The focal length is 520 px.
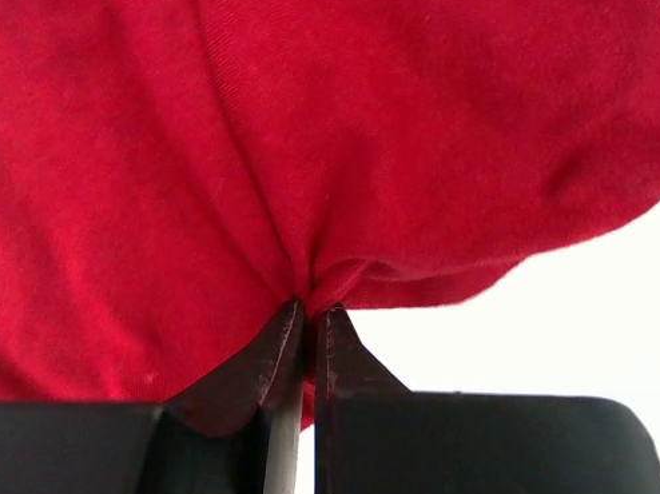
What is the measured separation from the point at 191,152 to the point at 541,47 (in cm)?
8.8

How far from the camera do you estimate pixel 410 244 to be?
137mm

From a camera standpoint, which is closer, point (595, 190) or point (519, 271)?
point (595, 190)

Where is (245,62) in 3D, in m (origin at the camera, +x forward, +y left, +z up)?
(0.123, 0.020, 0.043)

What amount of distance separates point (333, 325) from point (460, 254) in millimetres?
41

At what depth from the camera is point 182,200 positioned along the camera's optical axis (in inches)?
5.53

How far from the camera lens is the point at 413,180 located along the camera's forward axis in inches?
5.28

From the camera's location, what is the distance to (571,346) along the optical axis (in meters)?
0.17

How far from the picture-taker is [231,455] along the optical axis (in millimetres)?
63

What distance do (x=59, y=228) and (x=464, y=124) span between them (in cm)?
11.1

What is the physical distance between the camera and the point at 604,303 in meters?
0.16

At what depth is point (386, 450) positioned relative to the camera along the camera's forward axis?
0.03m

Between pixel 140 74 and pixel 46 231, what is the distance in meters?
0.05

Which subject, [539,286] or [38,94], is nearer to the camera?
[38,94]

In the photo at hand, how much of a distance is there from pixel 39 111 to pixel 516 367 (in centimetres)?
15.8

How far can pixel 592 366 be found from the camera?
169 mm

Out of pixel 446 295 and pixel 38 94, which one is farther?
pixel 446 295

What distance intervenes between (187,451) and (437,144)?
0.10 m

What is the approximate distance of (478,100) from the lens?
0.13 m

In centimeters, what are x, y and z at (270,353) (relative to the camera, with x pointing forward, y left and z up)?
(10.3, 1.2, -2.1)

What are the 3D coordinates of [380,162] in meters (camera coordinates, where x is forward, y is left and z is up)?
(0.133, -0.013, 0.021)
